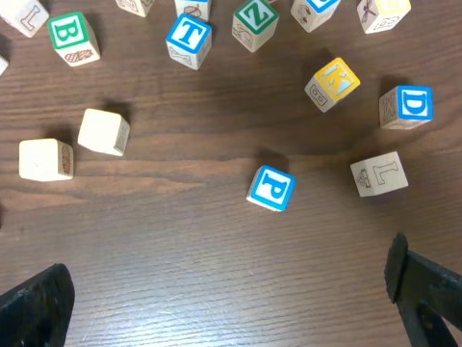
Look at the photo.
<question>In the camera image, which one lacks the other on its left side: the green-marked cube near x=71, y=34 or the yellow block near x=337, y=78?
[a] the yellow block [b] the green-marked cube</question>
<answer>[b]</answer>
<question>Which direction in the camera image, left or right, would you advise sending the gripper so it ends up farther from the green-marked cube near x=71, y=34?
[a] right [b] left</question>
<answer>[a]</answer>
<question>To grab the yellow block near x=337, y=78, should the gripper move toward the right or left side of the image?
[a] right [b] left</question>
<answer>[a]</answer>
